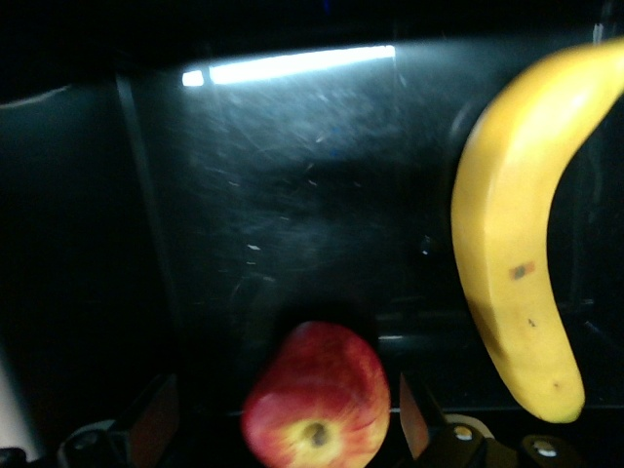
Sweeping your eyes across the image from right to left, which do you reach first, the banana or the apple?
the banana
Seen from the wrist camera, if a straight sideways move brings the gripper against the banana, which side of the banana, right or left, gets touched?
left
